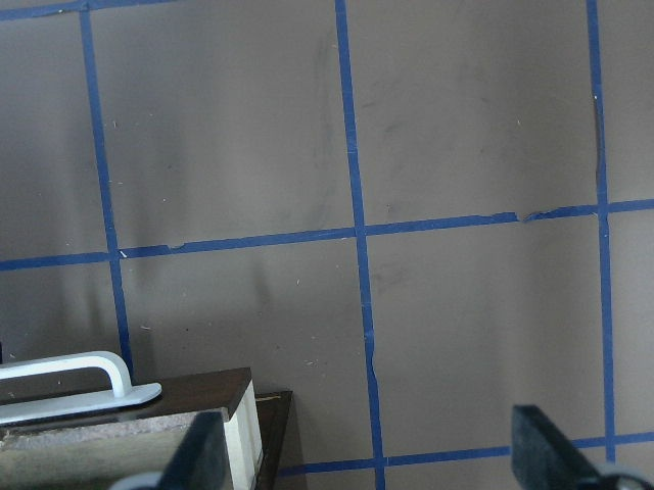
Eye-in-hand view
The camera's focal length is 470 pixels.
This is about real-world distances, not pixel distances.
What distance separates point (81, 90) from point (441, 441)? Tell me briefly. Around 499 mm.
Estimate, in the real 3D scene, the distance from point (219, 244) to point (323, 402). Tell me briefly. That's roughly 192 mm.
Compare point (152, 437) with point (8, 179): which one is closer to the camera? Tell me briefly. The closer one is point (152, 437).
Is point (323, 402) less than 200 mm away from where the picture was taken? no
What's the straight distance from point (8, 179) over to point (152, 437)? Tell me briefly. Around 301 mm, point to point.
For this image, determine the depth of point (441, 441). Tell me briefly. Estimated at 487 mm.
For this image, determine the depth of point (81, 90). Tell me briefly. The depth is 453 mm.
